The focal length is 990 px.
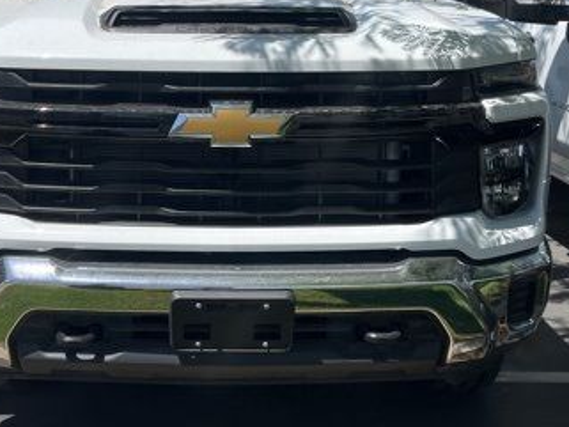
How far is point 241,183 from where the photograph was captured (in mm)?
3102

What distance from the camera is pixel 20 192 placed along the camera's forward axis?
3.08m

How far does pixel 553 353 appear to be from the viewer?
15.6 ft

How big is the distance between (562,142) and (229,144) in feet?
10.2

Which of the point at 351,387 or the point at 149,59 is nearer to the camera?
the point at 149,59

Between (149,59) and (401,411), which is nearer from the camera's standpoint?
(149,59)

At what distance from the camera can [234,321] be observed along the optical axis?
9.75ft

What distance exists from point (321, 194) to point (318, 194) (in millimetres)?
11

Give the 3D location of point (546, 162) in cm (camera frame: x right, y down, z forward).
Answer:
(88, -17, 337)

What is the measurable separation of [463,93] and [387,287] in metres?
0.67

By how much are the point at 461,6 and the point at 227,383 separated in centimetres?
180

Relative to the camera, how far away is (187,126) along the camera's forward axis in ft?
9.86

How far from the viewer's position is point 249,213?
10.2 feet

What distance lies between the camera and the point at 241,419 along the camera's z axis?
4.01 m

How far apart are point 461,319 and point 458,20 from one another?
3.58 feet

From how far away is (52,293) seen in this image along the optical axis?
2.96 meters

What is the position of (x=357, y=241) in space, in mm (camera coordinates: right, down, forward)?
(221, 85, 3068)

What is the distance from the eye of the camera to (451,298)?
307 centimetres

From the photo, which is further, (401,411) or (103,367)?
(401,411)

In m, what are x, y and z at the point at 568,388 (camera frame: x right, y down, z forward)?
(1.20, 0.74, 4.35)

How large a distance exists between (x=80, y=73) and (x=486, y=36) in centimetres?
134
